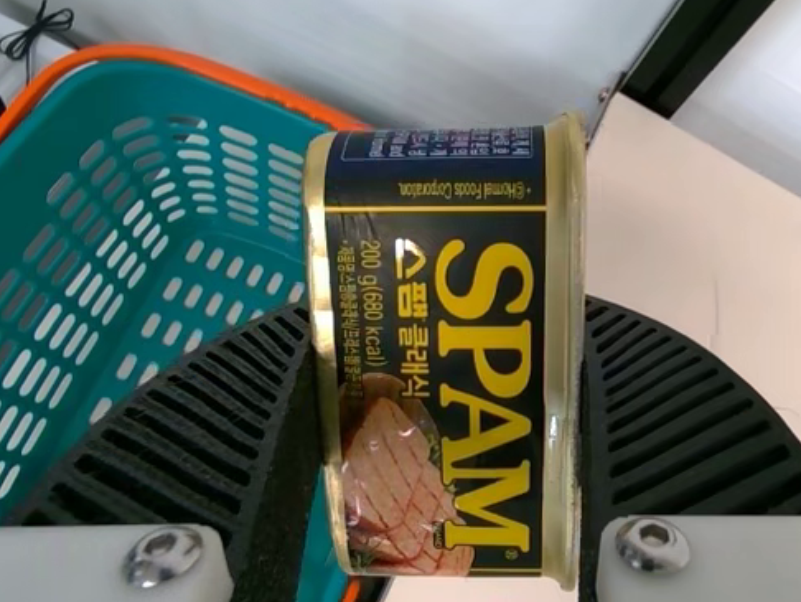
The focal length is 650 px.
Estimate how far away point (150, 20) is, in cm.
65.0
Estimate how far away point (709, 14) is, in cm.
36.2
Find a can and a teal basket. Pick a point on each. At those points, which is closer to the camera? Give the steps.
Can: at (447, 233), depth: about 10.8 cm
Teal basket: at (135, 216), depth: about 47.9 cm
Compare the depths: 10.8 < 47.9
Answer: can
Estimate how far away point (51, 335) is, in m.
0.431
